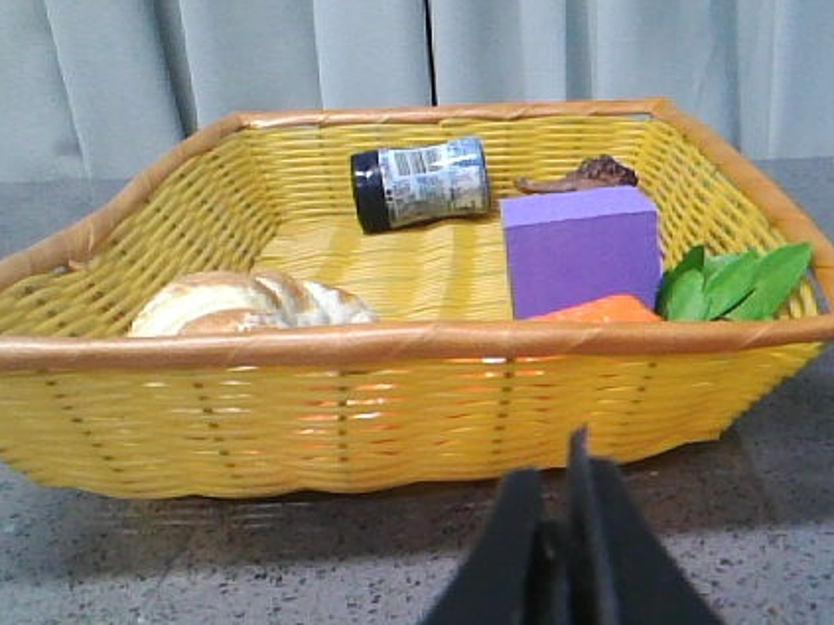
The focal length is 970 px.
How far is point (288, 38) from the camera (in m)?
0.755
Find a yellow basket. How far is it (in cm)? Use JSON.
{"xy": [442, 391], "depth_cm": 27.0}
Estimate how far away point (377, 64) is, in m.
0.744
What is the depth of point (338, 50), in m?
0.742
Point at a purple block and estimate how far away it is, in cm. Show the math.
Location: (578, 247)
Opposite edges: (508, 259), (657, 243)
Span in pixels = sqrt((657 - 508)**2 + (259 - 243)**2) = 150 px
True span ~ 5.7 cm
Distance from the camera = focal length * true span / span in pixels = 970 * 5.7 / 150 = 36.9 cm
